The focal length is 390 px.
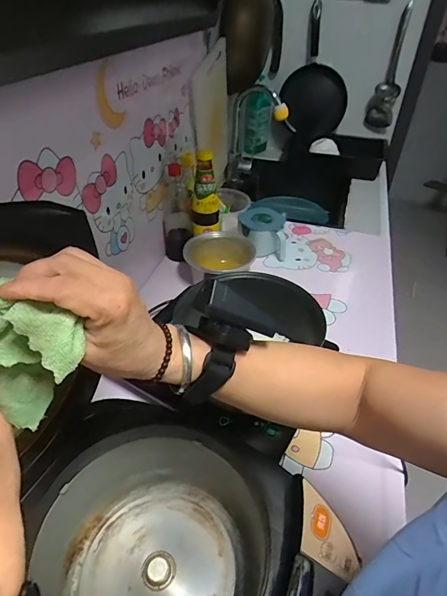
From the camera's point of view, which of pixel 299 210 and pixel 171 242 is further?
pixel 299 210

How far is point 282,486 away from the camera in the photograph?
409 millimetres

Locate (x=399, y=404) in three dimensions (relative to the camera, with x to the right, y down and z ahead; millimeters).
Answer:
(141, 85, 307)

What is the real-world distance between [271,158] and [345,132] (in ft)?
1.04

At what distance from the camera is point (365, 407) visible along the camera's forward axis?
33.2cm

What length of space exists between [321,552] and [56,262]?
0.33 meters

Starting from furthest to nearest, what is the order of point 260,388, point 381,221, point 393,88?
point 393,88 → point 381,221 → point 260,388

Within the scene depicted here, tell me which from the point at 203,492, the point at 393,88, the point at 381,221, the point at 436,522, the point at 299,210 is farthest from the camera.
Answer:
the point at 299,210

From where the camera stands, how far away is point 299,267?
97.2 cm

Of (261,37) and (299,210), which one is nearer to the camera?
(261,37)

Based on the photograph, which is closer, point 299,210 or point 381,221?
point 381,221

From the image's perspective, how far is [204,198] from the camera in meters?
0.88

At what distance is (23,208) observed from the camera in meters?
0.30

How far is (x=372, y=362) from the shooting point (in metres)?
0.35

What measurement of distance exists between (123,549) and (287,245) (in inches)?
29.60

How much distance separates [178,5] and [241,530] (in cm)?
101.5

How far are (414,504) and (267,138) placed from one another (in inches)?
50.15

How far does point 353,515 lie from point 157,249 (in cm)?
67.1

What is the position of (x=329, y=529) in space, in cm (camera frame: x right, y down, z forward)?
(9.7, 21.4, 35.5)

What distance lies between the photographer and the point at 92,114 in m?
0.62

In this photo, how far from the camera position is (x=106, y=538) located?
458 millimetres

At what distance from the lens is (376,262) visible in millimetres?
977

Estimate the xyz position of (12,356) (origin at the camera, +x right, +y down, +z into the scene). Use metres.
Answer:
(-0.149, 0.041, 0.272)
